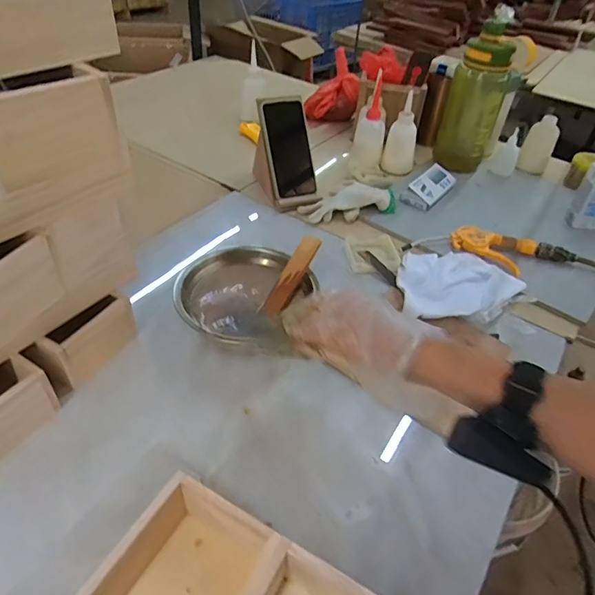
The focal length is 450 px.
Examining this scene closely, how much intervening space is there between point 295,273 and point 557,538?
1045 mm

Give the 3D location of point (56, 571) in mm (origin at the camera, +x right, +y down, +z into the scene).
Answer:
(-197, 224, 369)

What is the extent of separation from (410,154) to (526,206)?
0.257 metres

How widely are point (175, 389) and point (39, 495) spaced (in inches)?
6.27

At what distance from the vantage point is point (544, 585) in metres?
1.062

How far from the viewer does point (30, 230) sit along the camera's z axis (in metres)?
0.384

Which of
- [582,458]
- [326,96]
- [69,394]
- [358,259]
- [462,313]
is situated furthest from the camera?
[326,96]

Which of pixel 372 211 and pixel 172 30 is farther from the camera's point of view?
pixel 172 30

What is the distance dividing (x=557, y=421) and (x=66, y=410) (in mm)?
470

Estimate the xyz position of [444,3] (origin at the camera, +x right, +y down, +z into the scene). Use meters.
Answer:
(0.607, -1.212, 1.861)

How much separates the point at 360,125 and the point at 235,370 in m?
0.629

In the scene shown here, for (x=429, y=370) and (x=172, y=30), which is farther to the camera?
(x=172, y=30)

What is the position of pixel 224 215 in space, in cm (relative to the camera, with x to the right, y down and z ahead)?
(-12.4, -13.9, 76.4)

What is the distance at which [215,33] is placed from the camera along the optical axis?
2.326m

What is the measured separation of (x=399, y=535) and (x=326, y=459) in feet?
0.320

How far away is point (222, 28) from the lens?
2.286 metres

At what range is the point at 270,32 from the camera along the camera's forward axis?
8.216 ft

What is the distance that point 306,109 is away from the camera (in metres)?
1.107

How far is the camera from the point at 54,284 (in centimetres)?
42.0

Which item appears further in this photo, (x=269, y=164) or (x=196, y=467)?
(x=269, y=164)

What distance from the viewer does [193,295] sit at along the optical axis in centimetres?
55.3

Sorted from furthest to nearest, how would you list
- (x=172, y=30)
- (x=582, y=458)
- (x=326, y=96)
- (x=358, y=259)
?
(x=172, y=30), (x=326, y=96), (x=358, y=259), (x=582, y=458)

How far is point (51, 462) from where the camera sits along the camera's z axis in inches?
17.37
